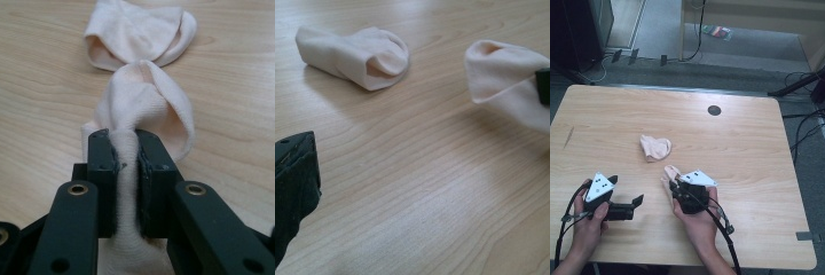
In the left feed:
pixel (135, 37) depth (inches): 8.0
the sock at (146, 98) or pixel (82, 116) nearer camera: sock at (146, 98)
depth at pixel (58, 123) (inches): 7.3
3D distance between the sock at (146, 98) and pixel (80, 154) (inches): 3.2
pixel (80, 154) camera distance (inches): 6.6
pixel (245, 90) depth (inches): 7.4
